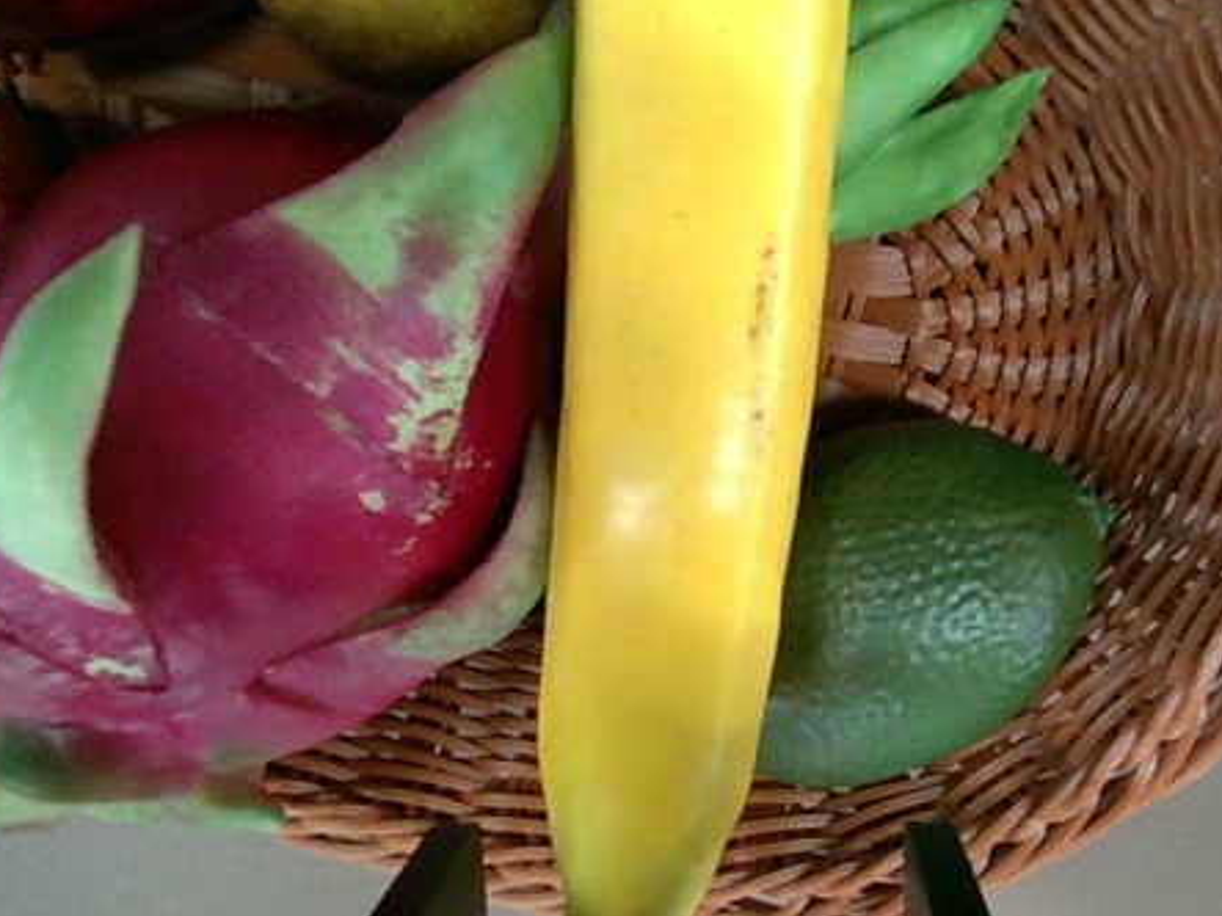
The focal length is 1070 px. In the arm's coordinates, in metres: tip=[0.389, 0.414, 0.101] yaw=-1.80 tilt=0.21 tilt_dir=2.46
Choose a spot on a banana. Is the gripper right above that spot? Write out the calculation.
Banana: pixel (690, 365)
Spot straight below the gripper: (692, 867)
Offset right in the image: about 0.000 m
Offset up in the image: about 0.075 m
Image right, in the arm's axes = (cos(yaw), sin(yaw)) = (cos(-1.80), sin(-1.80)) = (-0.227, -0.974)
Image up, in the arm's axes = (-sin(yaw), cos(yaw)) = (0.974, -0.227)
Move = offset right * image right + offset up * image up = 0.000 * (-0.227, -0.974) + 0.075 * (0.974, -0.227) = (0.073, -0.017) m
Goal = tip + move = (0.389, 0.414) + (0.073, -0.017) = (0.462, 0.397) m
Length of the move = sqrt(0.073^2 + (-0.017)^2) = 0.075 m
Lined up (within 0.02 m)? 0.075 >= 0.02, so no
